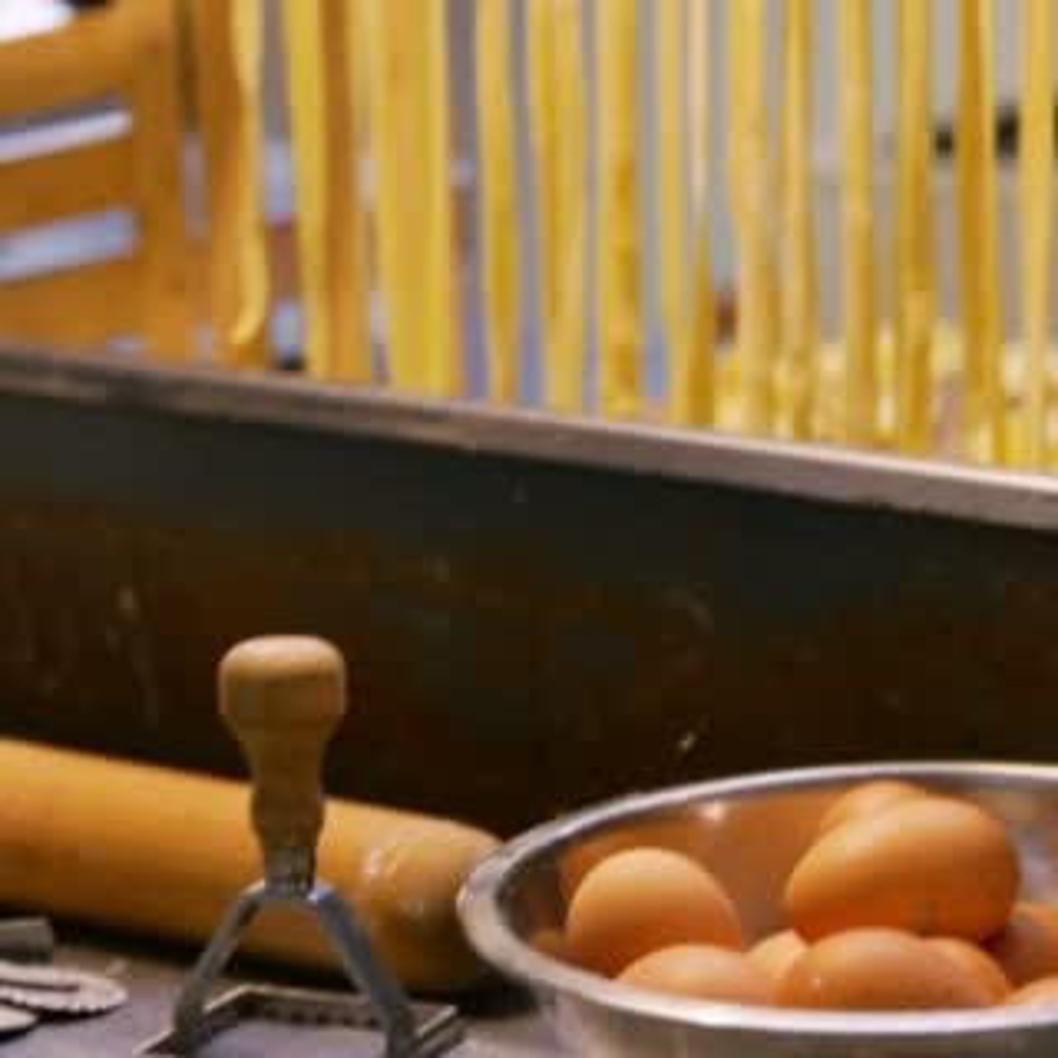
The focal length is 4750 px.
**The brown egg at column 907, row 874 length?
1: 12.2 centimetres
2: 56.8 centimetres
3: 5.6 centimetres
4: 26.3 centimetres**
3: 5.6 centimetres

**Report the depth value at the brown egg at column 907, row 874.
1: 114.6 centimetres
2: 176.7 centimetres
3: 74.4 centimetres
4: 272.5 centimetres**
1: 114.6 centimetres

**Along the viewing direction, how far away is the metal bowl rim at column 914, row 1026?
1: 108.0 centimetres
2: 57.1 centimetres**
1: 108.0 centimetres

